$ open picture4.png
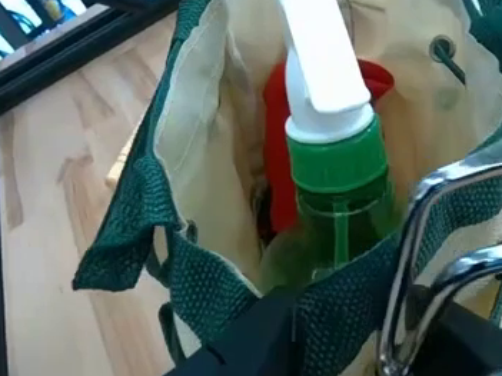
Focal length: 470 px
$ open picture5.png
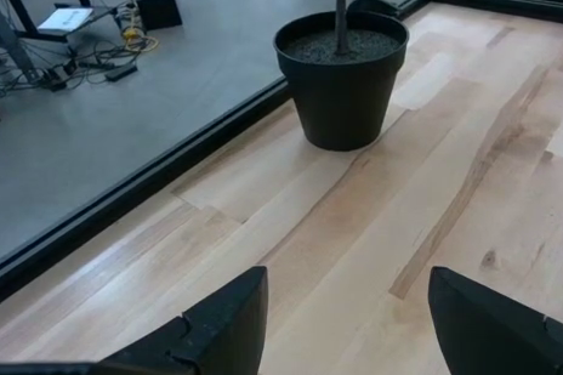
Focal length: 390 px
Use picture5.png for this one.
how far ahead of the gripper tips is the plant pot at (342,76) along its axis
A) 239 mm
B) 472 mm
A) 239 mm
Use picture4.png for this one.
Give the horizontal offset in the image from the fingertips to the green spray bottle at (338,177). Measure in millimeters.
left 5 mm
